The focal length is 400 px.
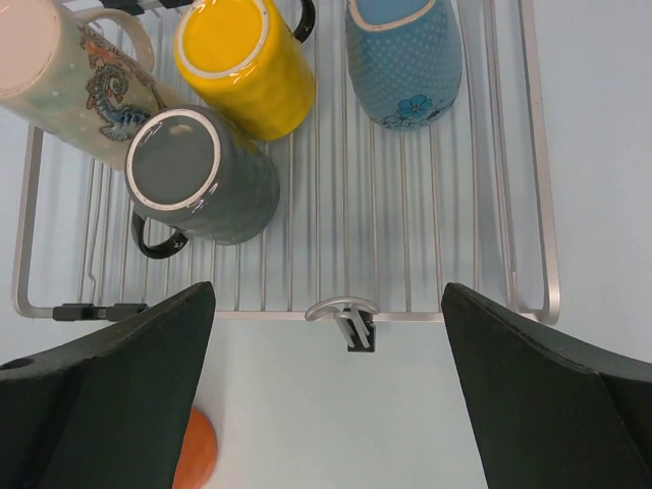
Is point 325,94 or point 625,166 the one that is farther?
point 325,94

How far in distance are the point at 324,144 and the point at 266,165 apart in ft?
0.279

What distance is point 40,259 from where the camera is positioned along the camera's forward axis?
449 mm

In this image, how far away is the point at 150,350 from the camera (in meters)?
0.099

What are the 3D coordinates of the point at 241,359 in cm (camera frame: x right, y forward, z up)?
(-8.3, 37.1, -10.5)

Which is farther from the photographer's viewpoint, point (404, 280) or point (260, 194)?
point (404, 280)

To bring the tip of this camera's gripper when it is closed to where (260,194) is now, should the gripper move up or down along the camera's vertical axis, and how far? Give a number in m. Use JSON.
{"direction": "up", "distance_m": 0.057}

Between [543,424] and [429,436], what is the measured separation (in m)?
0.271

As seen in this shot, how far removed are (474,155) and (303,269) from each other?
0.593 ft

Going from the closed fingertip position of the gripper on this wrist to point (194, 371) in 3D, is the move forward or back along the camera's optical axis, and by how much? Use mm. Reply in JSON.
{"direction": "back", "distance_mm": 19}

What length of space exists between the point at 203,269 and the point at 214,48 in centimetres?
20.5

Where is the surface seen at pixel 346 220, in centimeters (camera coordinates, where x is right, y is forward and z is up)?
(1.5, 36.0, 2.4)

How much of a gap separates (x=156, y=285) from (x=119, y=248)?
0.064 m

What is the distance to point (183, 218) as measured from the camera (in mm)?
262

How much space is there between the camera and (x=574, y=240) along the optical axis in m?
0.313

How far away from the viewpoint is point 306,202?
14.80 inches

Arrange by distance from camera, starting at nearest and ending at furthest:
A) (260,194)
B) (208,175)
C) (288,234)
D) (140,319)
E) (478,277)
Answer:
(140,319)
(208,175)
(260,194)
(478,277)
(288,234)

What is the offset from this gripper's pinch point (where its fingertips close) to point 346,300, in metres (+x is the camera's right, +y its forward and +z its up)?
(0.011, 0.084, -0.014)

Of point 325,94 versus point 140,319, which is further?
point 325,94

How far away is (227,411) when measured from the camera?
36.8 centimetres

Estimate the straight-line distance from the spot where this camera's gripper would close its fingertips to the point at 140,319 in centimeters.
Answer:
6.6

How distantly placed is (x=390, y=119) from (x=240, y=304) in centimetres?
21.4

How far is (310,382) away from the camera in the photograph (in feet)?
1.156

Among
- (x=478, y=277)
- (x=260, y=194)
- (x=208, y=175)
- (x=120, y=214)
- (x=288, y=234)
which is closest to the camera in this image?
(x=208, y=175)

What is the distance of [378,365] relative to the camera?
1.113 ft

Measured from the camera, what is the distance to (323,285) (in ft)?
1.184

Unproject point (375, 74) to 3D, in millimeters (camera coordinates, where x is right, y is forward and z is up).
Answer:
(29, 256, 111)
